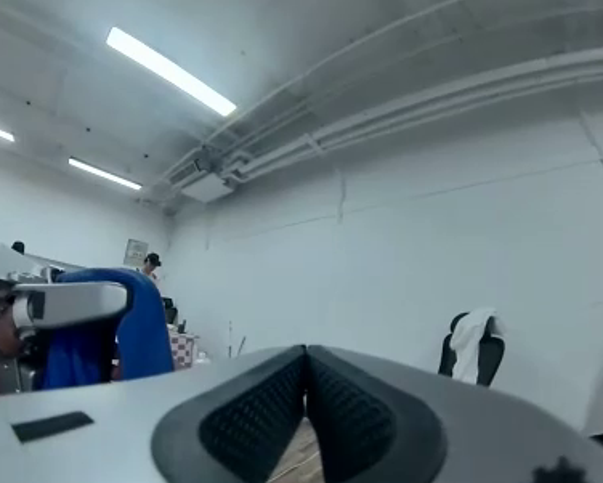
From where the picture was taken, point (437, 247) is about 6.2 feet away.
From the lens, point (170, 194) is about 14.6 feet away.
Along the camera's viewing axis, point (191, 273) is 13.7 feet out.
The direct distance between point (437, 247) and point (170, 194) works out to 15.3 feet.
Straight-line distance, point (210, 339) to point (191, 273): 4.3 feet.
